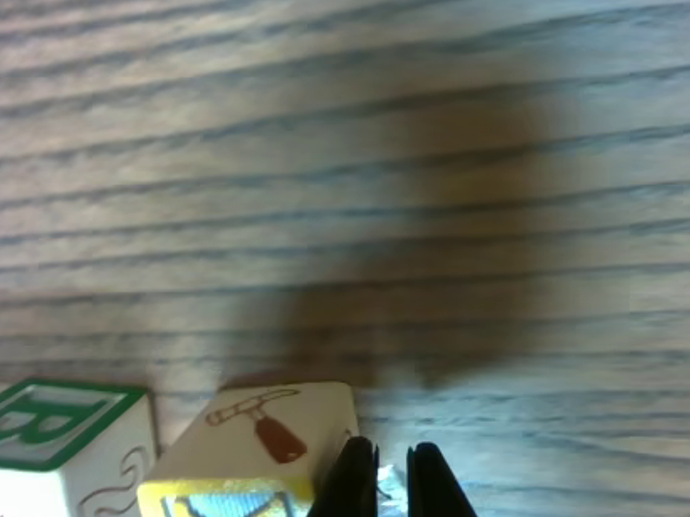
**What's the camera depth reading for the spot at pixel (245, 296)?
Options: 2.7 cm | 4.3 cm | 11.2 cm | 6.9 cm**
11.2 cm

**Report the point-to-point distance between the spot at pixel (71, 0) and the spot at pixel (504, 496).
Options: 41.6 cm | 12.8 cm | 28.0 cm | 18.9 cm**
12.8 cm

**I'd like the distance from the camera to the spot at pixel (71, 0).
Options: 10.5 cm | 17.5 cm | 6.3 cm | 29.3 cm**
10.5 cm

**How far apart are the spot at pixel (104, 14) and the spot at pixel (452, 343) in real space, point to point?
Options: 4.1 cm | 8.8 cm**
8.8 cm

**How far back from the lens is the spot at pixel (37, 249)?
Options: 12.0 cm | 33.9 cm | 20.1 cm | 57.0 cm**
12.0 cm

**distance from camera to the spot at pixel (452, 343)?
Options: 6.5 cm | 17.1 cm | 10.5 cm | 27.7 cm**
10.5 cm

**the depth at the spot at pixel (504, 496)?
Options: 109.2 cm | 51.0 cm | 23.9 cm | 11.2 cm**
11.2 cm

